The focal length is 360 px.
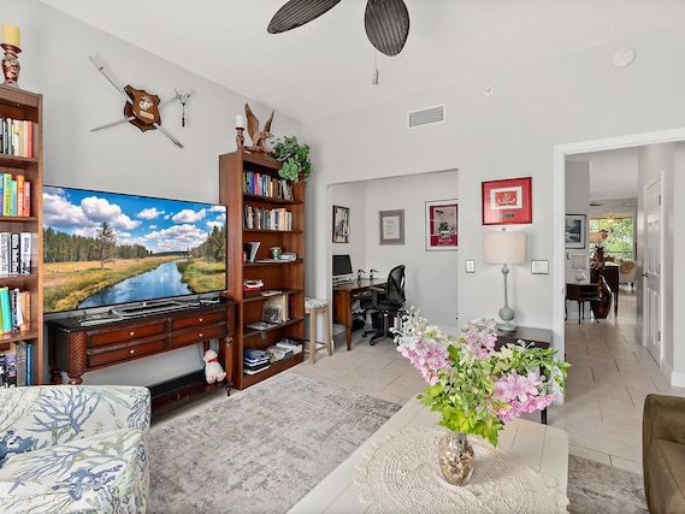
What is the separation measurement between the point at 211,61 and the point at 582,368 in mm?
4533

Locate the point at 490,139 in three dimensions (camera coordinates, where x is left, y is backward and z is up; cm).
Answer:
(-132, -320, 105)

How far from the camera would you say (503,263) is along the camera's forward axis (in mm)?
2920

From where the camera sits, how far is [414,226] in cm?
550

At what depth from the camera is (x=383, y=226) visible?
584cm

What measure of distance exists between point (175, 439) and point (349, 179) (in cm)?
296

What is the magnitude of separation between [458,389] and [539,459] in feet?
1.96

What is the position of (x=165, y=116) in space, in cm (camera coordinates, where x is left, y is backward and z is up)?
(150, -301, 119)

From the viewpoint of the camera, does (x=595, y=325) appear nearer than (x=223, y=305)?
No

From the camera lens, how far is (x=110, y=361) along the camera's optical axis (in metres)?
2.30

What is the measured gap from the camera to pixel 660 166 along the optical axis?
12.2 feet

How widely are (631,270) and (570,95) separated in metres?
8.38

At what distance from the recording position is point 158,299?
273 cm

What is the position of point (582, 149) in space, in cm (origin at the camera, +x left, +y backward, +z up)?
(-188, -283, 84)

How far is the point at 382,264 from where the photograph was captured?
5861 millimetres

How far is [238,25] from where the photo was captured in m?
2.49

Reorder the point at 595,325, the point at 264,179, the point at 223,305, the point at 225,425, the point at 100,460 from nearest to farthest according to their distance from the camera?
the point at 100,460 → the point at 225,425 → the point at 223,305 → the point at 264,179 → the point at 595,325

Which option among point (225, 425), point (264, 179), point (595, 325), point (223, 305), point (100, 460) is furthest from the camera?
point (595, 325)

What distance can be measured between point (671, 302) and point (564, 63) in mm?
2408

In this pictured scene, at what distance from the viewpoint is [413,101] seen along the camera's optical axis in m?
3.59

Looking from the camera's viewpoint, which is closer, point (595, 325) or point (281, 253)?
point (281, 253)

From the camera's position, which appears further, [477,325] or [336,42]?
[336,42]

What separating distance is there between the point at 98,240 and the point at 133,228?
0.80 feet
